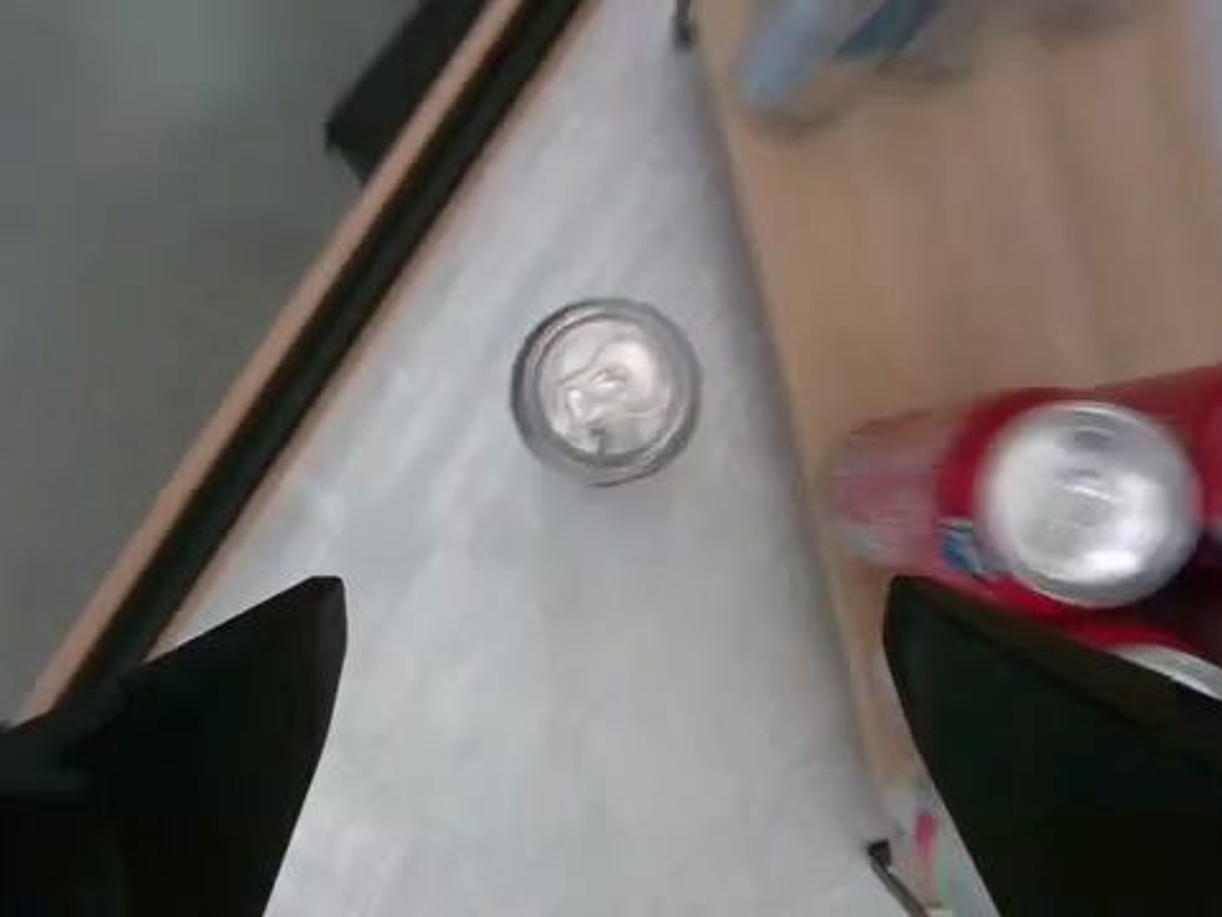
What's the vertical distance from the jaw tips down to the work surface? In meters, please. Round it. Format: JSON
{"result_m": 0.28}

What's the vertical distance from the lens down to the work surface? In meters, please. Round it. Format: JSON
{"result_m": 0.39}

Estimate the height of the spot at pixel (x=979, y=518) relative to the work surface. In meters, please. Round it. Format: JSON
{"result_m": 0.16}

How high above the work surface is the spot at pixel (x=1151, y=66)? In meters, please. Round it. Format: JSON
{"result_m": 0.04}

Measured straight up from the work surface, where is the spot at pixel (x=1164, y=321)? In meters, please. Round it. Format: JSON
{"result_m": 0.04}

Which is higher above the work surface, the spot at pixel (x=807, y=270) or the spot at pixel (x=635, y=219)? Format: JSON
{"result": "spot at pixel (x=807, y=270)"}

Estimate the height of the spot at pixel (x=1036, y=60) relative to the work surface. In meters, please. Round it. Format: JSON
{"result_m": 0.04}

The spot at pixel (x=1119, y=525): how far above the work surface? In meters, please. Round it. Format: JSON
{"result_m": 0.16}

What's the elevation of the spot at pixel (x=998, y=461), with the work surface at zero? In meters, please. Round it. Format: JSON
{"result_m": 0.16}

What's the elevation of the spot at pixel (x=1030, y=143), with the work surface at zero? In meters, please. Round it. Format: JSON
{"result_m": 0.04}

